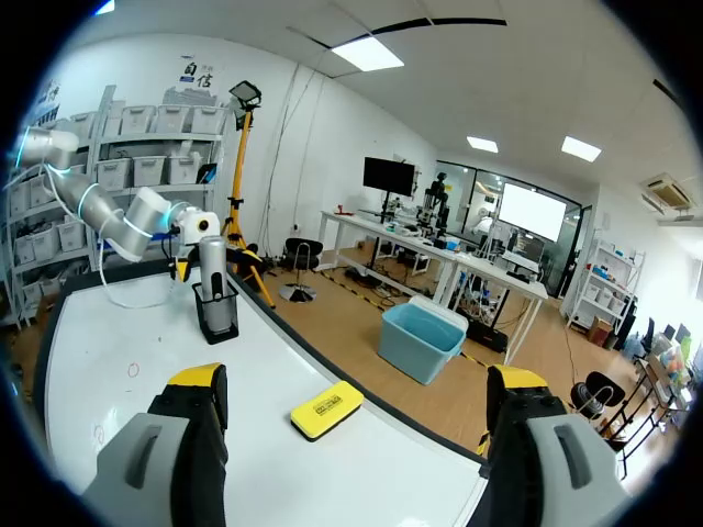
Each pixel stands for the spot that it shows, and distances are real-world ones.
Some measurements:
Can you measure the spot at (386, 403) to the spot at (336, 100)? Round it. 137 in
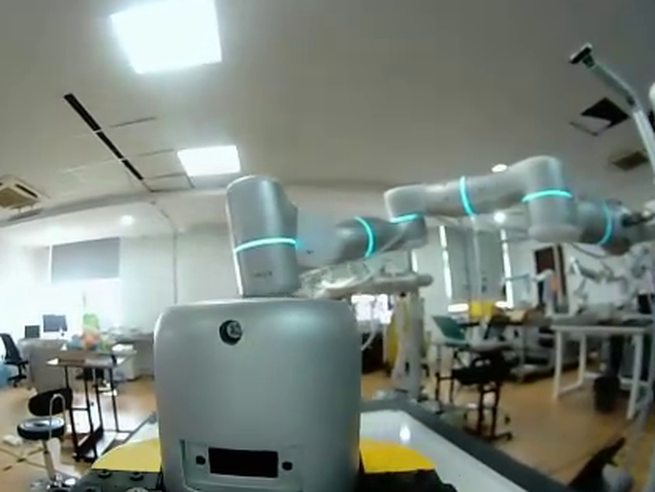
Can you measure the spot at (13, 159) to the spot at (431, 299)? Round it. 222 in
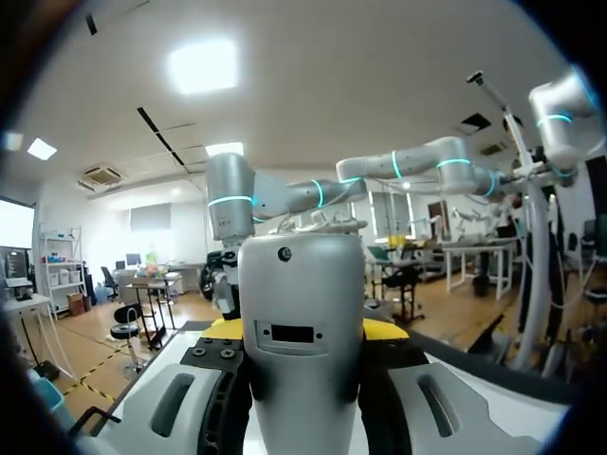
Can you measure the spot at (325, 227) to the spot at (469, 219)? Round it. 122 in
